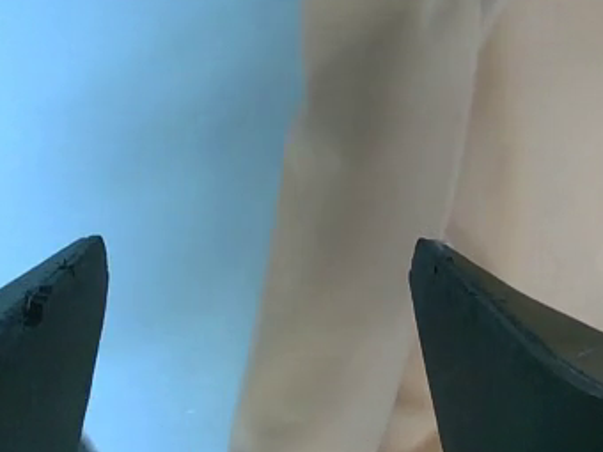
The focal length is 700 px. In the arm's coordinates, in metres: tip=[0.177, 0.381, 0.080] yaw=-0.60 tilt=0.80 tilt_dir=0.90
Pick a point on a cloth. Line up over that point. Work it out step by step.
Cloth: at (580, 101)
Spot straight below the gripper: (244, 214)
Error right in the picture ≈ 0.103 m
Error up in the picture ≈ 0.034 m
Picture right, in the arm's axes = (cos(yaw), sin(yaw)) = (cos(-0.60), sin(-0.60)) = (0.825, -0.565)
Picture up, in the arm's axes = (-sin(yaw), cos(yaw)) = (0.565, 0.825)
Move = error right × picture right + error up × picture up = 0.103 × (0.825, -0.565) + 0.034 × (0.565, 0.825) = (0.104, -0.030) m
Target = tip + move = (0.177, 0.381) + (0.104, -0.030) = (0.281, 0.351) m
Distance to move = √(0.104² + (-0.030)²) = 0.108 m
Lined up before the move (within 0.02 m)? 0.108 ≥ 0.02, so no
